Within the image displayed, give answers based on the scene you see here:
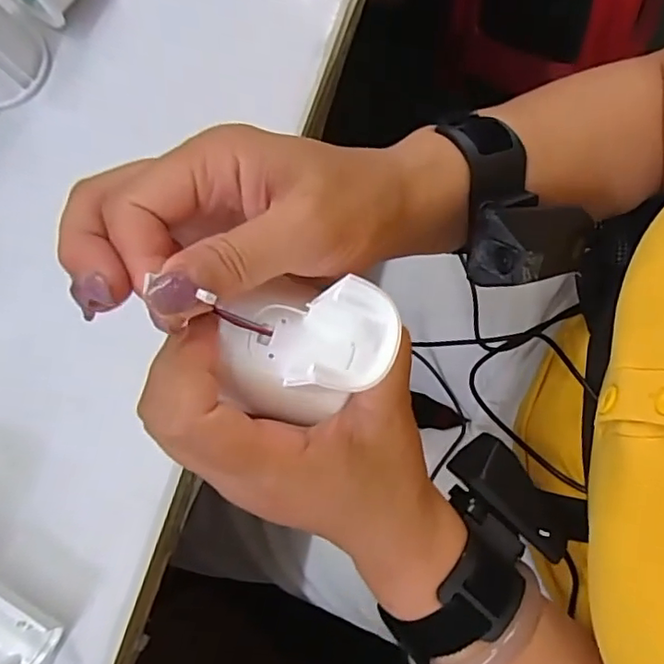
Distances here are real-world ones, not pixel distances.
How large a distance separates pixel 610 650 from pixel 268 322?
182 mm

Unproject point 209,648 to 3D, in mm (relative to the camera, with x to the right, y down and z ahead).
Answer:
(-109, 296, 561)

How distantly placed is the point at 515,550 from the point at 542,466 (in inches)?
3.23

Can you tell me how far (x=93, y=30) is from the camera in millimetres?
382

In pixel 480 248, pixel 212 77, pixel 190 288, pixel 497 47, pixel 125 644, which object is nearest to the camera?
pixel 190 288

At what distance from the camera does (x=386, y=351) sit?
174 mm

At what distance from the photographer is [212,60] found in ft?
1.30

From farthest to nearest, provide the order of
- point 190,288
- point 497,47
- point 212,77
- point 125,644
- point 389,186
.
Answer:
point 497,47
point 212,77
point 125,644
point 389,186
point 190,288

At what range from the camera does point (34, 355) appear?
1.195ft

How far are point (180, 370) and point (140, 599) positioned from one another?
180 mm

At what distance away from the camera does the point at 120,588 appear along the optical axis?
12.65 inches

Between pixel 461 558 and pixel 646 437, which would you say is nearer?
pixel 646 437

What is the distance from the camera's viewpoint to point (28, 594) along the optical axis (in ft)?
1.03

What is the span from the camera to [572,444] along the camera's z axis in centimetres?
33.1

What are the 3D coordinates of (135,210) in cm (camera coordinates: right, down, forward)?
(-6.1, -3.9, 19.7)

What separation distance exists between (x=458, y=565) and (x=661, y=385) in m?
0.11

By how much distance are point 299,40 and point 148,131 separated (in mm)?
118

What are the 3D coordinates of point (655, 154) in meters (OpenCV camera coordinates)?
(0.174, -0.095, 0.286)

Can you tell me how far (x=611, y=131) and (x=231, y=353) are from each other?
0.733ft

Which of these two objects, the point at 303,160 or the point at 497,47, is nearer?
the point at 303,160

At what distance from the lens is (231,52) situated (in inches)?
15.46

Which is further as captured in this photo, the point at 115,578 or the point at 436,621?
the point at 115,578

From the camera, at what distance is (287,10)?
0.38 meters
